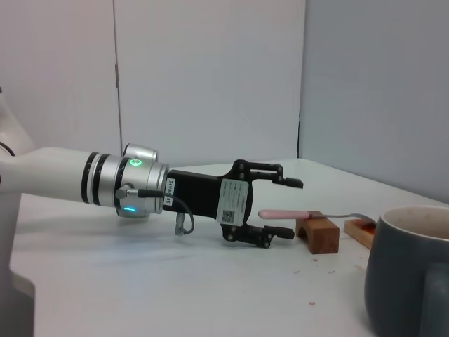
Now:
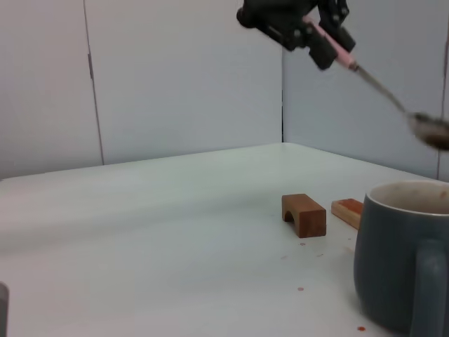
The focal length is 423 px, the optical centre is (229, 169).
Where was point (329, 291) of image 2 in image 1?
[340, 307]
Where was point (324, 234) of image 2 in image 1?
[336, 251]
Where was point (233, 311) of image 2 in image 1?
[248, 321]
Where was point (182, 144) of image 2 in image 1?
[200, 155]
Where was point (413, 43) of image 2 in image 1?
[432, 69]
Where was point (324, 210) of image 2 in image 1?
[337, 229]
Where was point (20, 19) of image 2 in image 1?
[53, 28]
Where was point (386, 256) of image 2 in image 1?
[397, 277]
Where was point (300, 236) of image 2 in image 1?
[313, 252]
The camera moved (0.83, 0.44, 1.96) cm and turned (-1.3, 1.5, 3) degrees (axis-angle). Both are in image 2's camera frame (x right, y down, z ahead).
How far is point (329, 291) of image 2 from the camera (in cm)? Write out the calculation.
Same point in image 1: (340, 307)
Lens distortion: small
With the camera's turn undone = (340, 307) rotated by (1.3, -1.5, -3) degrees = (334, 290)
Parallax in x = 334 - 329 = 5 px, too small to triangulate
Depth by eye: about 34.5 cm
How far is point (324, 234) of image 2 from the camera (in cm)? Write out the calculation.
Same point in image 1: (336, 251)
Lens distortion: small
With the camera's turn undone = (336, 251) rotated by (1.3, -1.5, -3) degrees = (328, 235)
Parallax in x = 328 - 324 = 4 px, too small to triangulate
Depth by eye: about 45.3 cm
